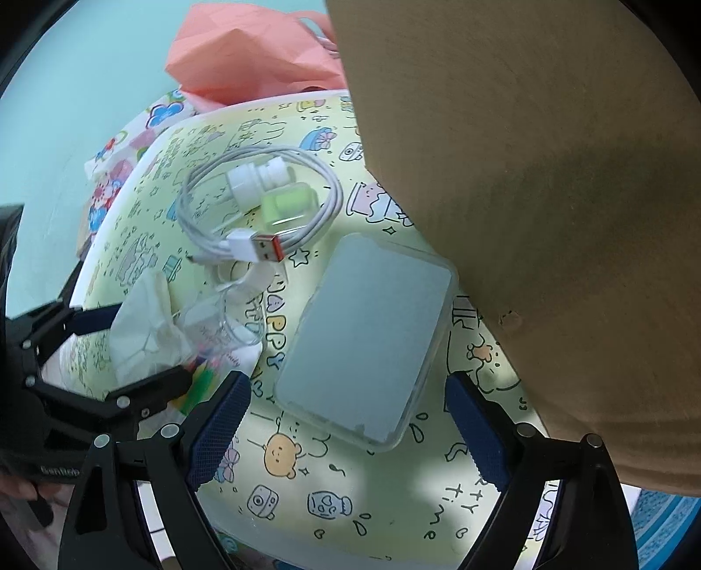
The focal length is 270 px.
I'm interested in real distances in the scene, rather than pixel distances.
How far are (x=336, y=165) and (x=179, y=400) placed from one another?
0.639 ft

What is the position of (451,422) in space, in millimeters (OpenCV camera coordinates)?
(53, 62, 119)

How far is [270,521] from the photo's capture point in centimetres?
11.1

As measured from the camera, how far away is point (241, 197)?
0.564 ft

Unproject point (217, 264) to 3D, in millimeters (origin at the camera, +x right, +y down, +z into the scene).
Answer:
(-85, -23, 161)

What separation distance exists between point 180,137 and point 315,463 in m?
0.379

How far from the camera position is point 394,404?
0.346 feet

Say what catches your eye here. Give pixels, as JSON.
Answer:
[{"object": "clear flat case", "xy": [368, 338]}, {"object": "large cardboard box", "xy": [548, 176]}]

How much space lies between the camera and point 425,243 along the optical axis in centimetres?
15.4

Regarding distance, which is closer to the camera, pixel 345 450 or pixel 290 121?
pixel 345 450

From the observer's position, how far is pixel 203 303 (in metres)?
0.154

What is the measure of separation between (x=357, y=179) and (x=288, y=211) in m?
0.054

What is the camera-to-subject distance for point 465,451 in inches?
4.44

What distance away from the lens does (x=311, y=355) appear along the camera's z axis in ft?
0.384

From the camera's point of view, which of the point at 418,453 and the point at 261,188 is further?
the point at 261,188

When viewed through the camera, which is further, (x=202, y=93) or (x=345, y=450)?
(x=202, y=93)

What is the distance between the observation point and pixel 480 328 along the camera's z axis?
13.4 centimetres

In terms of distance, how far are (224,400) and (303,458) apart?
64mm
